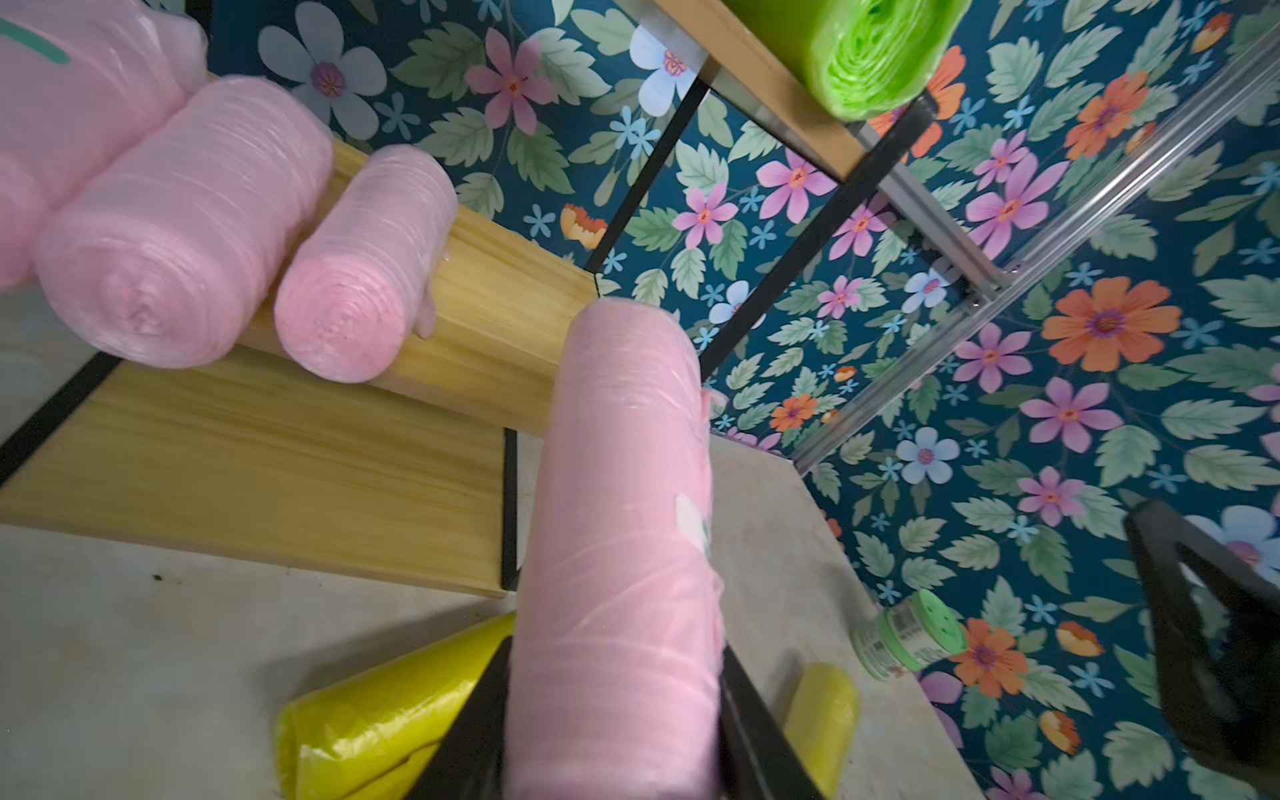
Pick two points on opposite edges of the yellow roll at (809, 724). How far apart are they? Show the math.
Real size ≈ 5.8 cm
Edge pixels: (786, 718), (851, 737)
Apparent size = √((851 - 786)² + (737 - 718)²) = 68 px
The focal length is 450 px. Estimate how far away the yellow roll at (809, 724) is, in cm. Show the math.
Distance from the camera = focal length × real size / apparent size = 450 × 5.8 / 68 = 38.4 cm
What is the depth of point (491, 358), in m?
0.245
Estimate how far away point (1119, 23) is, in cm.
46.2
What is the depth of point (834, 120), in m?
0.160
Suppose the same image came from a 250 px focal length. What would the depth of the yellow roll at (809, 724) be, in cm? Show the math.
Distance from the camera = focal length × real size / apparent size = 250 × 5.8 / 68 = 21.3 cm
